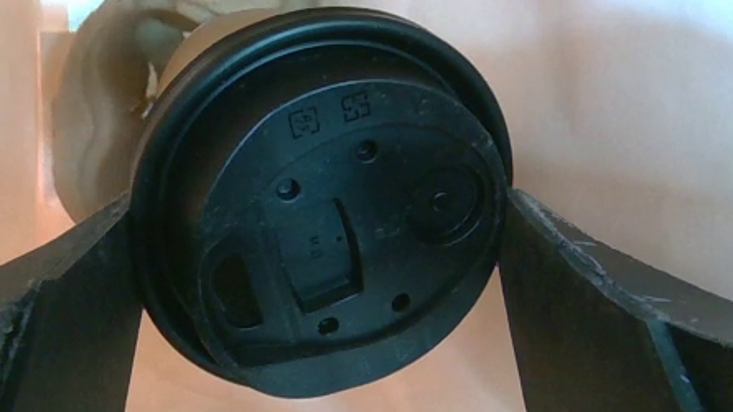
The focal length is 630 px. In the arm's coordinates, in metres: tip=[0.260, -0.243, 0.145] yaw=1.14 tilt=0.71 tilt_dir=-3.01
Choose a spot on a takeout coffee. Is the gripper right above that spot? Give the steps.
Takeout coffee: at (322, 201)
Spot straight below the gripper: (329, 202)
Error right in the picture ≈ 0.014 m
Error up in the picture ≈ 0.015 m
Picture right, in the arm's axes = (cos(yaw), sin(yaw)) = (cos(1.14), sin(1.14)) = (0.418, 0.909)
Picture up, in the arm's axes = (-sin(yaw), cos(yaw)) = (-0.909, 0.418)
Move = error right × picture right + error up × picture up = 0.014 × (0.418, 0.909) + 0.015 × (-0.909, 0.418) = (-0.008, 0.019) m
Goal = tip + move = (0.260, -0.243) + (-0.008, 0.019) = (0.252, -0.224) m
Distance to move = √((-0.008)² + 0.019²) = 0.021 m
Lined up (within 0.02 m)? 0.021 ≥ 0.02, so no
